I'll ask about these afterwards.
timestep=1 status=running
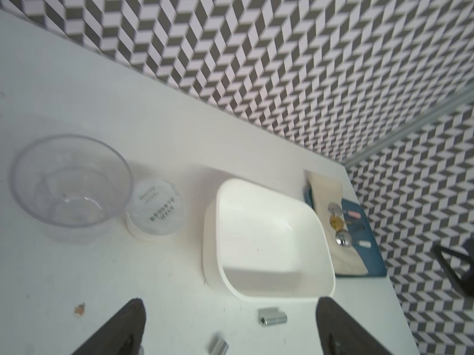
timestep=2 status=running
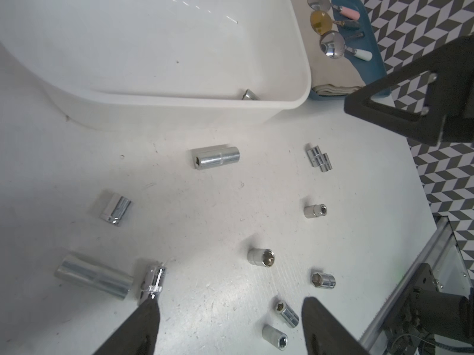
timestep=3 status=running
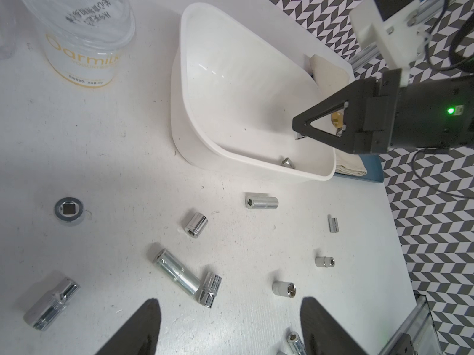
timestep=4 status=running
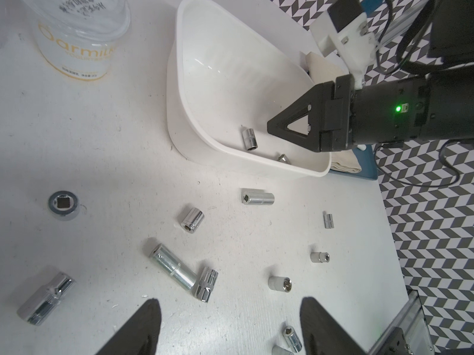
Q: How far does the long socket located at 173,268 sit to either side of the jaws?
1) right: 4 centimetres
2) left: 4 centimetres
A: 2) left: 4 centimetres
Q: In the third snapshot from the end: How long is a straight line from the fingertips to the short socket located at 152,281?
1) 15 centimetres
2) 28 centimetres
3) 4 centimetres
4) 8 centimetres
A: 4) 8 centimetres
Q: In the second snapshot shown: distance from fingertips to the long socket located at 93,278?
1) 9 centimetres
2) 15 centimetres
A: 1) 9 centimetres
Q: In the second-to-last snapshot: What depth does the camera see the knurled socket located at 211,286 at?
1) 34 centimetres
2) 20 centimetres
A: 2) 20 centimetres
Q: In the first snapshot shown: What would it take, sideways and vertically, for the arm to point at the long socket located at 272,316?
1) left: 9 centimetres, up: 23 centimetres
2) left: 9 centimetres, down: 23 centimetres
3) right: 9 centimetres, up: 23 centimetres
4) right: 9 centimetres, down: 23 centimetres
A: 4) right: 9 centimetres, down: 23 centimetres
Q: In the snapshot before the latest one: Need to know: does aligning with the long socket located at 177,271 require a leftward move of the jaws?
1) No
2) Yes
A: 2) Yes
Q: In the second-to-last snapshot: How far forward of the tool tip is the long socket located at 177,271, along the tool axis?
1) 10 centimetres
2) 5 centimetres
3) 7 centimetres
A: 3) 7 centimetres
